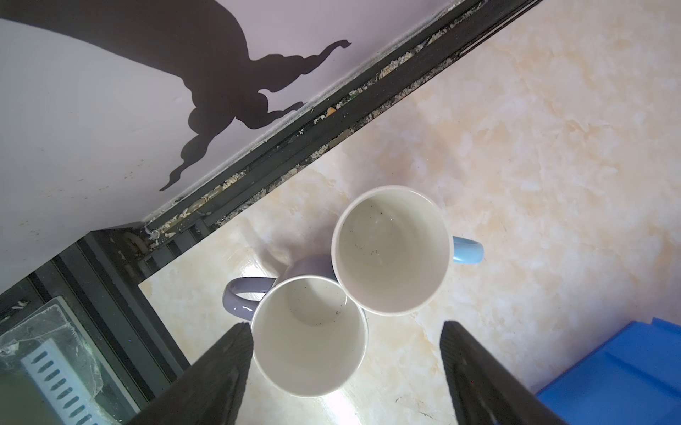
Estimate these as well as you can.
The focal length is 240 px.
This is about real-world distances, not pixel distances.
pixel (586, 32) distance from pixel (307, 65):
31.9 centimeters
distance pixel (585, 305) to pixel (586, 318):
1.4 centimeters
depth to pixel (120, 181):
20.8 centimeters
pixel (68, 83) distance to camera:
11.7 centimeters
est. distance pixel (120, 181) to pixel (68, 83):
11.5 centimeters
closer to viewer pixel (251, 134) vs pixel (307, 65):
pixel (307, 65)
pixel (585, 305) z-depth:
27.4 centimeters
